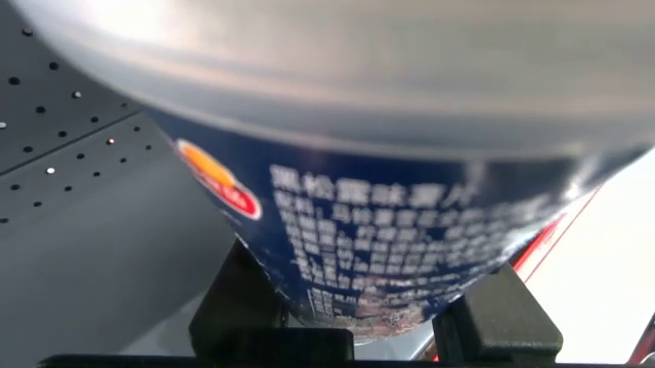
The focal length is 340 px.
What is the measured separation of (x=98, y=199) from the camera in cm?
28.7

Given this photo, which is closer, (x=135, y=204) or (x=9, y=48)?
(x=9, y=48)

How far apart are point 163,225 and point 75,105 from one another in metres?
0.113

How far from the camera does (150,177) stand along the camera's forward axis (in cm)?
30.3

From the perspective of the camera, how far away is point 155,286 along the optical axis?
0.811ft

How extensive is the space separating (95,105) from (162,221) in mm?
106

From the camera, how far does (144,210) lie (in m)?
0.285

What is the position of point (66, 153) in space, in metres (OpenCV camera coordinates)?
(-0.212, -0.027, 0.266)

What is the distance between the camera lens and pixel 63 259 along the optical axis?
256mm

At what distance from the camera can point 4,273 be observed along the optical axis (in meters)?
0.247

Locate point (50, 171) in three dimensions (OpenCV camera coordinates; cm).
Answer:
(-22.6, -1.3, 26.7)

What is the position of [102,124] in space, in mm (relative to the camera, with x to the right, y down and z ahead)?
(-188, -53, 275)

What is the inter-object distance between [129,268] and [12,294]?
7.9 centimetres

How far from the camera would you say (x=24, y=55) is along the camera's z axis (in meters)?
0.217

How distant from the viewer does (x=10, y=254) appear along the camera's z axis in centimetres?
25.5

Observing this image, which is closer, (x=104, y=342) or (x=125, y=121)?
(x=104, y=342)

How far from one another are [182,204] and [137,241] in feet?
0.149

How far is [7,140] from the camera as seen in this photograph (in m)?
0.236

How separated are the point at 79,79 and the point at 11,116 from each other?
0.049 m

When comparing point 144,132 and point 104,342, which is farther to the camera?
point 144,132

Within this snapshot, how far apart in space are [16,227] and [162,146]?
0.128 meters
